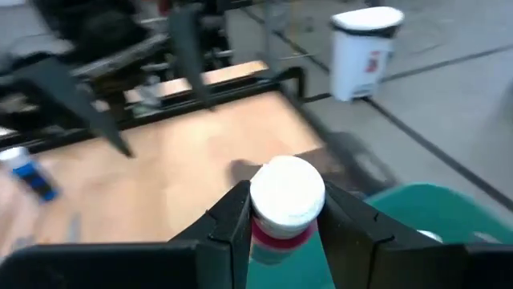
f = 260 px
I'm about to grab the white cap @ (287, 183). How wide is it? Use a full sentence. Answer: The white cap @ (287, 183) has a width of 3 cm.
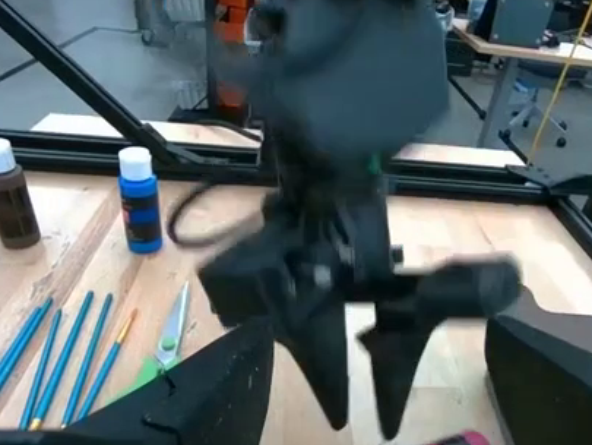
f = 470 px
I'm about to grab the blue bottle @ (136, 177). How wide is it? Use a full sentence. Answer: The blue bottle @ (136, 177) has a width of 3 cm.
